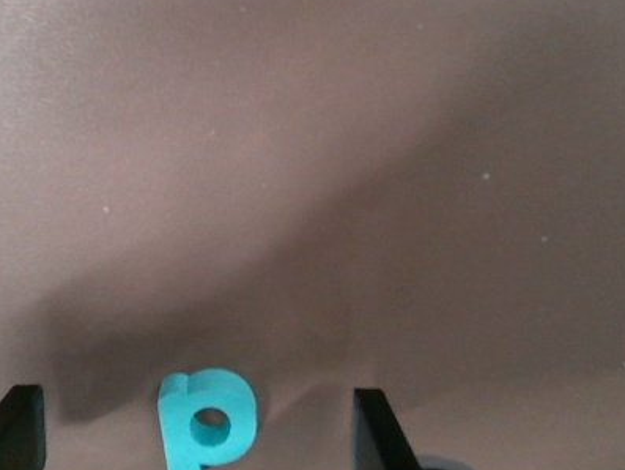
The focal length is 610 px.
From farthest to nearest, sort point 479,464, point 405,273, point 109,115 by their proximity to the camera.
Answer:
1. point 479,464
2. point 405,273
3. point 109,115

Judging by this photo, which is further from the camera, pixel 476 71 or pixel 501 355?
pixel 501 355

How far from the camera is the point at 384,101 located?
0.14 m

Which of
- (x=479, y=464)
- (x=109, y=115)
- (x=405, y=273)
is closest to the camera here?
(x=109, y=115)

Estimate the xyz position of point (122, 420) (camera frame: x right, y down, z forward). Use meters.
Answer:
(-0.051, 0.050, 0.163)

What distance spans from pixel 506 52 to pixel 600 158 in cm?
3.6

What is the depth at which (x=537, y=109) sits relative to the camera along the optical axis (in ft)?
0.48

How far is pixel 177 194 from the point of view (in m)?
0.14

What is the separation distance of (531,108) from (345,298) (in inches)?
2.52

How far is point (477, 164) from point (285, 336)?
6.4 cm

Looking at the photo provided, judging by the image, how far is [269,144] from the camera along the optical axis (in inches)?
5.58

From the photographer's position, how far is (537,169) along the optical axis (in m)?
0.15

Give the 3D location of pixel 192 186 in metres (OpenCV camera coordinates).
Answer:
(-0.029, -0.011, 0.143)

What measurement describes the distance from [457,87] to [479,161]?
1.9 centimetres

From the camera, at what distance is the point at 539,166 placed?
15.3 centimetres

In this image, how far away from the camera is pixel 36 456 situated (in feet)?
0.48

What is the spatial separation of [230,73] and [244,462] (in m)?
0.11

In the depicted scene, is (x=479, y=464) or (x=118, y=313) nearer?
(x=118, y=313)

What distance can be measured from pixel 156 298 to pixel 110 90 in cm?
5.3

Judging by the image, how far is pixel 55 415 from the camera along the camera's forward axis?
6.30 inches

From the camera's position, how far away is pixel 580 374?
6.95 inches

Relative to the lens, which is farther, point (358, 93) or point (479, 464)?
point (479, 464)

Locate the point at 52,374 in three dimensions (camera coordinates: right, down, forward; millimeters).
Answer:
(-68, 37, 155)
